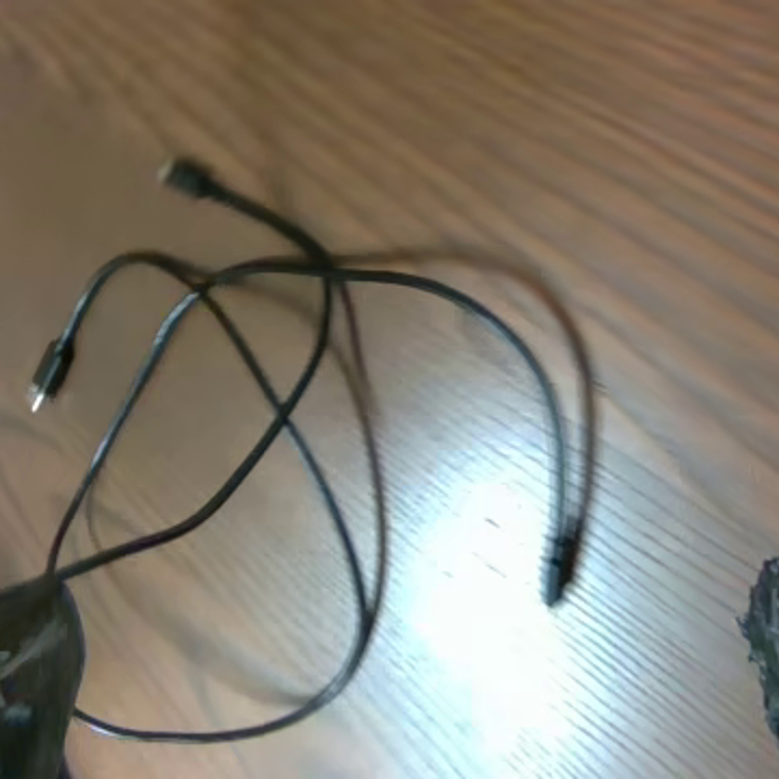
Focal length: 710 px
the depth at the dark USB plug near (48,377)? Looks like 38.9 centimeters.
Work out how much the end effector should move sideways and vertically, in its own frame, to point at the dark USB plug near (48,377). Go 19.5 centimeters left and 8.6 centimeters down.
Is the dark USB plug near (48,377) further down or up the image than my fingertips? In the image, the dark USB plug near (48,377) appears further up.
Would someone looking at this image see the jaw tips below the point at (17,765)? No.
